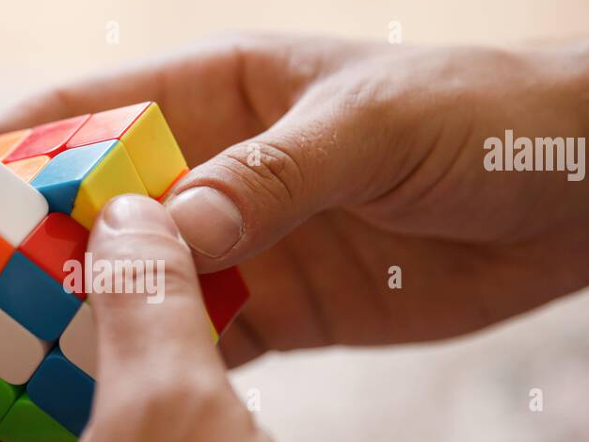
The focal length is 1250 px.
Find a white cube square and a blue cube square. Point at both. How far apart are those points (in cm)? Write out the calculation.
White cube square: at (3, 202), depth ≈ 25.6 cm
Blue cube square: at (33, 297), depth ≈ 25.8 cm
Offset in the image plane ≈ 2.0 cm
Depth offset = 25.8 - 25.6 = 0.2 cm
Total distance = √(offset in the image plane² + depth offset²) = √(2.0² + 0.2²) = 2.0 cm
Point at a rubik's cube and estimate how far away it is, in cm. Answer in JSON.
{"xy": [20, 271], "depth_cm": 25.7}
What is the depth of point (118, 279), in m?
0.229
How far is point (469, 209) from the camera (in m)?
0.322
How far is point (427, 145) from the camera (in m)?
0.301
